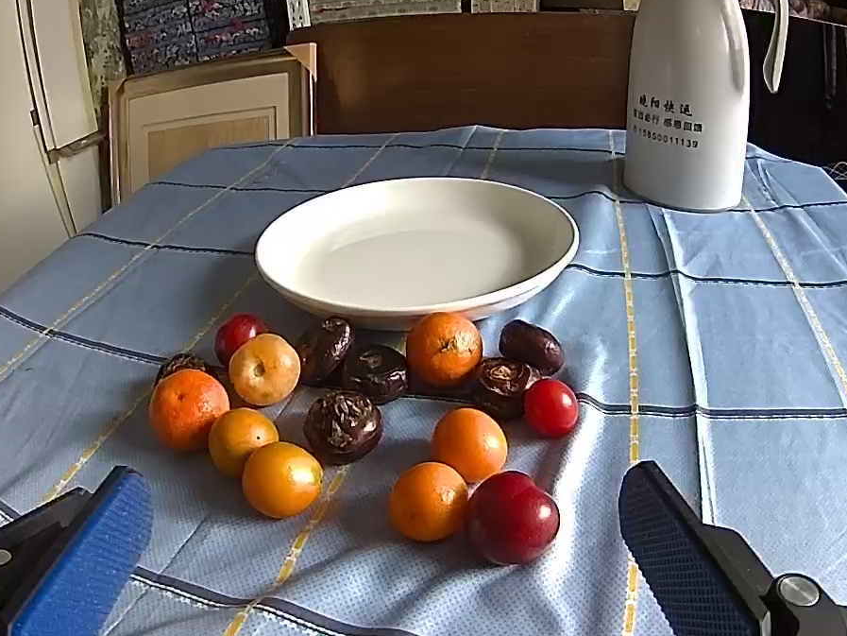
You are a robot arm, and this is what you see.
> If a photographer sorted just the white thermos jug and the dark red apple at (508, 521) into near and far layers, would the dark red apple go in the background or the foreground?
The foreground
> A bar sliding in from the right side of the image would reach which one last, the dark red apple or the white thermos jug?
The dark red apple
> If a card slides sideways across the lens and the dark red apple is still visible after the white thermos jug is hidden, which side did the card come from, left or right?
Right
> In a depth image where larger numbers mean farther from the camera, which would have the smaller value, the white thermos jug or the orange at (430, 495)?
The orange
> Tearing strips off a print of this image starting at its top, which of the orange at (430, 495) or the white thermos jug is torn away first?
The white thermos jug
